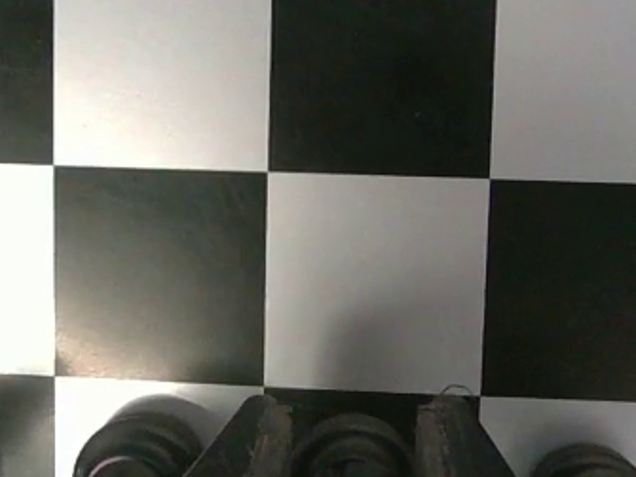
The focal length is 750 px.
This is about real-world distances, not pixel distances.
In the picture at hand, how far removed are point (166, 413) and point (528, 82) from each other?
7.1 centimetres

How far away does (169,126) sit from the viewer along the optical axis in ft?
0.35

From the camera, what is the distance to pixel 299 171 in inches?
4.19

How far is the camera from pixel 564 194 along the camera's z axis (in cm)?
10.3

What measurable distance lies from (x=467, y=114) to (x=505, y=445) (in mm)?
48

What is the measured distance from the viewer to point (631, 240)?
0.340ft

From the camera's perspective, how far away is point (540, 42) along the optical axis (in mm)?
101

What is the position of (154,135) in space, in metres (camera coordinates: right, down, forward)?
(-0.023, -0.015, 0.108)

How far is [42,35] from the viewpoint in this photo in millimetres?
107

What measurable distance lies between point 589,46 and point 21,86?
8.1 cm

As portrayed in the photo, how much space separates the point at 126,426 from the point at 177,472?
0.01m

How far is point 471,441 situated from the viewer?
7.9 centimetres

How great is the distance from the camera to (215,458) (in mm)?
77

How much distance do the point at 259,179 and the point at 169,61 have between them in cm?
2.1

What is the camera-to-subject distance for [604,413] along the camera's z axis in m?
0.11

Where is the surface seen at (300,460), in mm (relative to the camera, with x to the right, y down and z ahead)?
(-2, 30, 104)

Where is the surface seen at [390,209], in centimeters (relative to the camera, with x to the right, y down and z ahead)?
(1.0, -0.4, 10.6)

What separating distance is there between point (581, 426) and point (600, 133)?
4.2 cm
